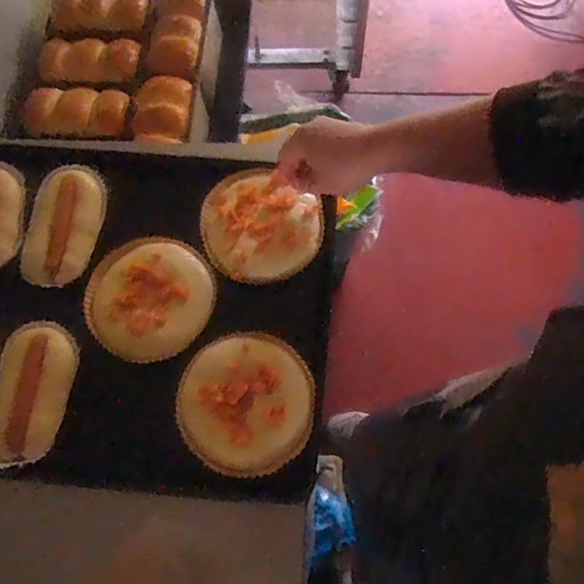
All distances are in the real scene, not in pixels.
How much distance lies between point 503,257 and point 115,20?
1059 millimetres

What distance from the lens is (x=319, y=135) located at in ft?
1.741

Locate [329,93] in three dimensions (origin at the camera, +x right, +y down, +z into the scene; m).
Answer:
(0.134, -0.707, 1.833)

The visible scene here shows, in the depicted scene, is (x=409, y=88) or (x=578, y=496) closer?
(x=578, y=496)

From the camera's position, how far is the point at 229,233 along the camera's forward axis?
24.66 inches

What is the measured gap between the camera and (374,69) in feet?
6.023

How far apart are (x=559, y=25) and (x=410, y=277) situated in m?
1.292

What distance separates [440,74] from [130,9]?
1.192 metres

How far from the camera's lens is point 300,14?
196.9 cm

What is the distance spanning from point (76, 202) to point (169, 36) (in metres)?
0.518

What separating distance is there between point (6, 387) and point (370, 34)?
1758 mm

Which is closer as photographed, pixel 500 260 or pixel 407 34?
pixel 500 260

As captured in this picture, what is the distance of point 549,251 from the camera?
1284mm

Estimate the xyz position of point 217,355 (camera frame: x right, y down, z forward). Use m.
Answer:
(-0.085, 0.072, 0.583)

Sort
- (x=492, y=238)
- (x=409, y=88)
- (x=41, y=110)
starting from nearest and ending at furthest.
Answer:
(x=41, y=110), (x=492, y=238), (x=409, y=88)

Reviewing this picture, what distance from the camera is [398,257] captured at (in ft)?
4.517

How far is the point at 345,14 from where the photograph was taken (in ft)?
4.891

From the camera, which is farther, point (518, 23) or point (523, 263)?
point (518, 23)

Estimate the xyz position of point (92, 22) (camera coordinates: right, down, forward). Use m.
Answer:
(-0.392, -0.531, 1.011)

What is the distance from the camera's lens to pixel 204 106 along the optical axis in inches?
39.39

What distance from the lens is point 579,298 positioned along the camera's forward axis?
1.313 meters

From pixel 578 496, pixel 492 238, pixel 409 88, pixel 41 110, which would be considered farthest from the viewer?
pixel 409 88

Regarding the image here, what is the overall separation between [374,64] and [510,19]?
0.548 meters
